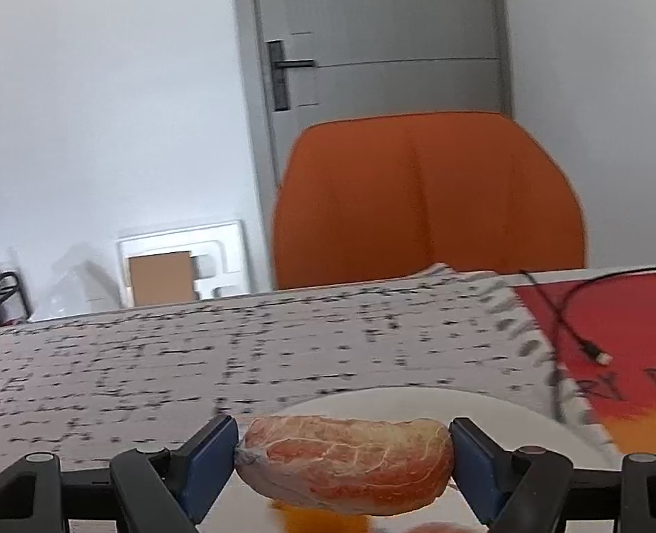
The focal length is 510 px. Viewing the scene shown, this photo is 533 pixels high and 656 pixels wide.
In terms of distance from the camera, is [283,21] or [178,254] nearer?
[283,21]

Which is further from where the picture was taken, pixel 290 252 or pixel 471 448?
pixel 290 252

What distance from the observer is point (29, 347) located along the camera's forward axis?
0.46m

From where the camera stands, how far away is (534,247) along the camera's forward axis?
28.49 inches

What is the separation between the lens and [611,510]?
0.07m

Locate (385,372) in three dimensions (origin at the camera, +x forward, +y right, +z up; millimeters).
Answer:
(351, 40, -74)

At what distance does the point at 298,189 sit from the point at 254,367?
37.6 cm

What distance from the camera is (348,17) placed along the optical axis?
59.56 inches

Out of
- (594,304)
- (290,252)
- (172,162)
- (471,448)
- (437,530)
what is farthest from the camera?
(172,162)

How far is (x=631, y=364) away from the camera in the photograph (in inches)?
12.88

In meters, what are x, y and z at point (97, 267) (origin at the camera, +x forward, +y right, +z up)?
(1.762, -0.856, 0.007)

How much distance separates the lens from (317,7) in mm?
1499

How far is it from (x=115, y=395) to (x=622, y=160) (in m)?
1.08

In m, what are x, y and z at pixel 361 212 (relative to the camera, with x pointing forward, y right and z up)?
(0.734, 0.048, 0.078)

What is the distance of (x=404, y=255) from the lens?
0.76m

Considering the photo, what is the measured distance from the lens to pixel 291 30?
59.91 inches

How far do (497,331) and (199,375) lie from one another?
23.4 centimetres

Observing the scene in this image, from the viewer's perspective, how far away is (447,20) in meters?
1.52

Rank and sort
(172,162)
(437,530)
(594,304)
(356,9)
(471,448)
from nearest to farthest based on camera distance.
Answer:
(471,448), (437,530), (594,304), (356,9), (172,162)

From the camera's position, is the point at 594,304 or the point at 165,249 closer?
the point at 594,304

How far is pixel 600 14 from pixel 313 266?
90.2 cm

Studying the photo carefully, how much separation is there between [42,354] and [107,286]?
1.40 m

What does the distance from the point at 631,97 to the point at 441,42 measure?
0.79 m
